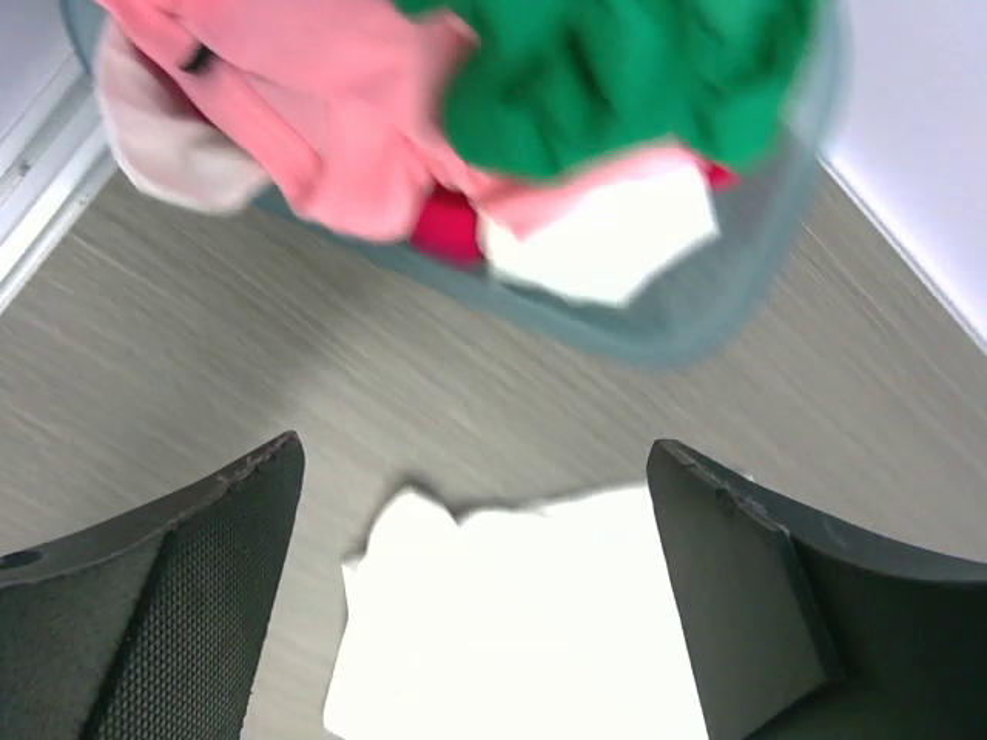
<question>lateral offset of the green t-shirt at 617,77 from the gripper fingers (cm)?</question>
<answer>right 4.6 centimetres</answer>
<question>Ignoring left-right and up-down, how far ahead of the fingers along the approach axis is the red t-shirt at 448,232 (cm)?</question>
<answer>roughly 17.7 centimetres</answer>
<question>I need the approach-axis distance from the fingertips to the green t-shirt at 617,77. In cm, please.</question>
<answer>roughly 12.6 centimetres</answer>
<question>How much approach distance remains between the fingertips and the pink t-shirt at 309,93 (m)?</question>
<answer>roughly 0.156 metres</answer>
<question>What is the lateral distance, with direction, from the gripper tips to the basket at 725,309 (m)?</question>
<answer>right 0.169 metres</answer>
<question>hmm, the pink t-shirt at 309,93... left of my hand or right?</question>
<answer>left</answer>
